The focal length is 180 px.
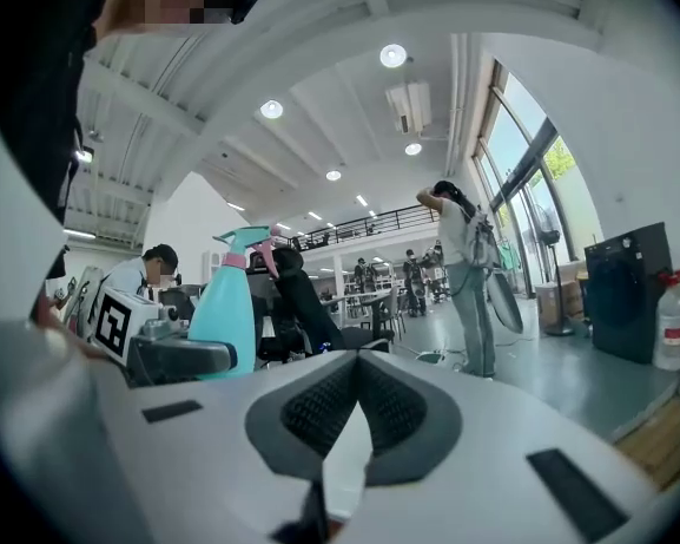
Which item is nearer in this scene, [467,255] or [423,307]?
[467,255]

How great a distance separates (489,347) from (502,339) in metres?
1.03

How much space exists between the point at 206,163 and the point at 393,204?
6.05 m

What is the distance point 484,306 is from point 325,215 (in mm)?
6166

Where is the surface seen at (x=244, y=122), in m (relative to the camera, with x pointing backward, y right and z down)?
(-3.396, -2.496, -3.687)

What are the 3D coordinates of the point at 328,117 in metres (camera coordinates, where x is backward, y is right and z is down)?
(-3.791, -0.406, -4.068)

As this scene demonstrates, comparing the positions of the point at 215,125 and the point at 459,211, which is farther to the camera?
the point at 215,125

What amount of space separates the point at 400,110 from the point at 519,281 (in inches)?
193.27

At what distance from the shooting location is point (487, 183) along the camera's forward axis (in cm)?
351.7

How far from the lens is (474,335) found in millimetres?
1020

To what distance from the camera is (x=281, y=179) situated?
221.31 inches

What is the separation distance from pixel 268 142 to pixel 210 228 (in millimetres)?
2938

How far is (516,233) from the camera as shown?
278.0 cm

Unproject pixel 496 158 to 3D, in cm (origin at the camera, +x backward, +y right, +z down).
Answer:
(-276.1, 361.2, -265.1)

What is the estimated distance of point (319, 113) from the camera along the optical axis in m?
3.65

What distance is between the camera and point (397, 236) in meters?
5.43

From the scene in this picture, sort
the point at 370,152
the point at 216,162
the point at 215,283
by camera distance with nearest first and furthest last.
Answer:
the point at 215,283, the point at 216,162, the point at 370,152

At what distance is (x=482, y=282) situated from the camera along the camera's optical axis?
39.46 inches

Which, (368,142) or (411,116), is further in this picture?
(368,142)

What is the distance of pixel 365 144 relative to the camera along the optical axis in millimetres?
4791

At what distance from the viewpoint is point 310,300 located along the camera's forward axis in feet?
3.14

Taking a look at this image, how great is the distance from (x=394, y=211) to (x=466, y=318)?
5235 millimetres

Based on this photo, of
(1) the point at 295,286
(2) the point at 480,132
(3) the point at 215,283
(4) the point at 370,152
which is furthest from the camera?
(4) the point at 370,152
